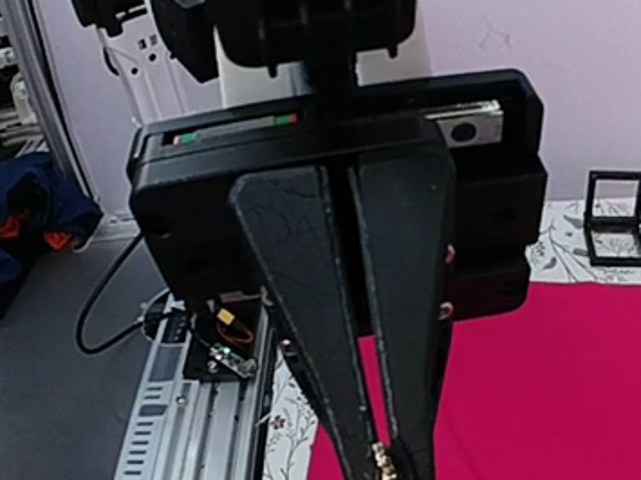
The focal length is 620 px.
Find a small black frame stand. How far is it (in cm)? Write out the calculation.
Pixel: (596, 224)
Opposite edges: (617, 172), (617, 266)
Size in pixels = 266 - 172 = 94 px
Real size ~ 10.9 cm
Depth = focal length * real size / size in pixels = 620 * 10.9 / 94 = 71.9 cm
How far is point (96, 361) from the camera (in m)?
0.61
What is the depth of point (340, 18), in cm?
9.7
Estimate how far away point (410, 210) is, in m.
0.12
